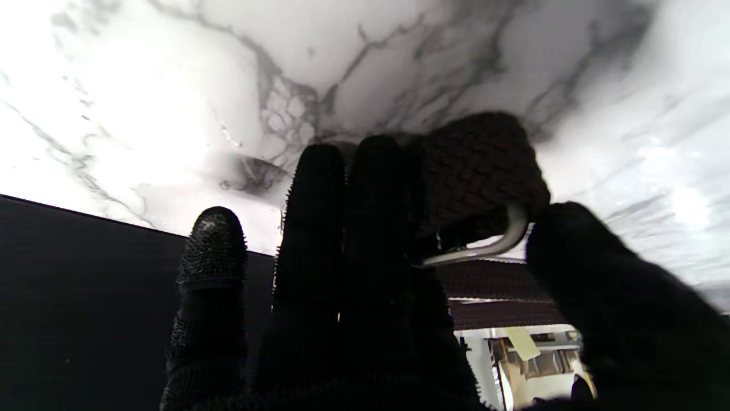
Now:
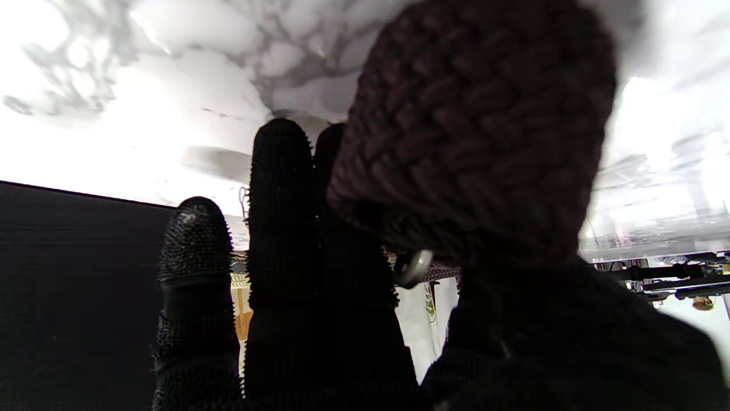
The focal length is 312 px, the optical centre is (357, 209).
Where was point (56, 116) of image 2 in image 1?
[241, 191]
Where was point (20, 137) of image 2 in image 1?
[209, 203]
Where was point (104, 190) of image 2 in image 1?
hidden
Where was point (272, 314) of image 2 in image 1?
on the gripper
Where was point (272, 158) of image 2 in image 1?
moved
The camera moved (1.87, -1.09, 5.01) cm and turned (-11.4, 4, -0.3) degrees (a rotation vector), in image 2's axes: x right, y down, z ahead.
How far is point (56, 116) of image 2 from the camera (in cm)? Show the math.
Match in image 1: (241, 191)
Lens distortion: small
With the camera's turn undone = (241, 191) rotated by (11.4, -4, 0.3) degrees = (211, 125)
Shift in x = 211 - 56 = 155 px
Pixels from centre = 211 - 357 = -146 px
Depth = (focal length * move right - pixels from centre * move ahead) / shift = (312 * 1.87 - (-146) * 5.01) / 155 = (583.44 - (-731.46)) / 155 = 1314.9 / 155 = 8.5 cm
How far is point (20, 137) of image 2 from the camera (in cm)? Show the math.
Match in image 1: (209, 203)
Lens distortion: too large to triangulate
Estimated depth ≈ 9.0 cm
